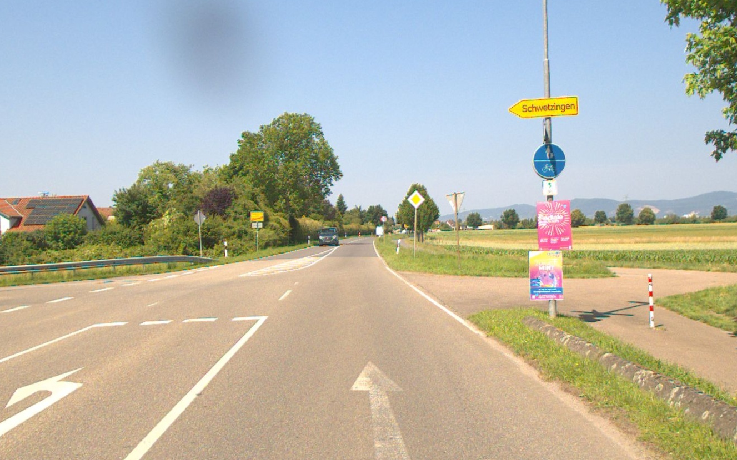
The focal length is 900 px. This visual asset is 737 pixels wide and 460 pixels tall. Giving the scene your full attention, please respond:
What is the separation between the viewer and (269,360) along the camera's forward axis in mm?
10490

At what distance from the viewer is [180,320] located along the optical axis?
51.4ft

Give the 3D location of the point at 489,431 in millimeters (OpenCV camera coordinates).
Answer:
(905, 1445, 6756)

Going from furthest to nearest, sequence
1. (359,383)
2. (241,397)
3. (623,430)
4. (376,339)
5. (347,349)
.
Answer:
(376,339) → (347,349) → (359,383) → (241,397) → (623,430)

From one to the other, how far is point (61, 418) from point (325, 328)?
22.0 ft

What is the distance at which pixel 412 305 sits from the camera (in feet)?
57.5

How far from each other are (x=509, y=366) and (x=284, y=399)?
2.91 m

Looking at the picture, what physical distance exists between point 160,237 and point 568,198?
6132cm

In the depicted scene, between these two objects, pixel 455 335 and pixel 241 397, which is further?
pixel 455 335

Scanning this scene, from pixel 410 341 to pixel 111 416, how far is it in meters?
5.36

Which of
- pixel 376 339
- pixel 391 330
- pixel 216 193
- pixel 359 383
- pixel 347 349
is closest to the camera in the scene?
pixel 359 383

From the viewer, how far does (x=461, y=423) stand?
273 inches

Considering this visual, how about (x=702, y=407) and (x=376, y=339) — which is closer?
(x=702, y=407)

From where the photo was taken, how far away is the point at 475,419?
7.15 m

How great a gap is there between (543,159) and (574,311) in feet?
11.9

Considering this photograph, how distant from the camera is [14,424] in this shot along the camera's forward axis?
7.22 m

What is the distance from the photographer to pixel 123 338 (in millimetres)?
13342

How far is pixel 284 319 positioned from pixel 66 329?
366cm

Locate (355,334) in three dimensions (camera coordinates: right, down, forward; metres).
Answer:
(-0.18, 1.42, 12.79)

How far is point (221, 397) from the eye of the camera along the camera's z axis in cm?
821

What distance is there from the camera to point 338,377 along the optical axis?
9.22 meters

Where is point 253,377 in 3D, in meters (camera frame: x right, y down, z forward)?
(-1.19, 1.45, 9.28)
